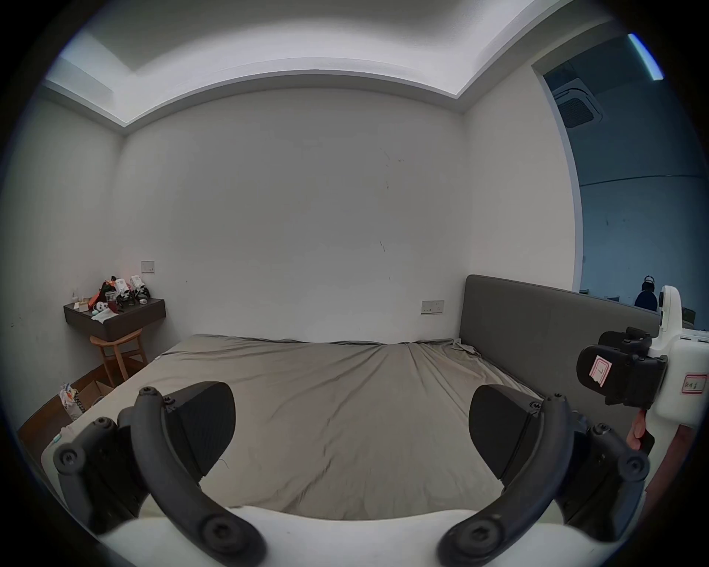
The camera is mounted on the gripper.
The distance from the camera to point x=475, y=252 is 1.35 meters.
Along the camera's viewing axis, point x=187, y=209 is 1.12 meters out.
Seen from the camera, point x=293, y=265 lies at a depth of 1.27 meters.
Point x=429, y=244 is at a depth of 1.35 meters.
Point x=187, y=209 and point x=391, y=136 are 1.54 meters apart.
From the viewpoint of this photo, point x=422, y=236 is 1.34 meters away.
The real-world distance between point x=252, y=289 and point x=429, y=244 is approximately 1.21 meters.
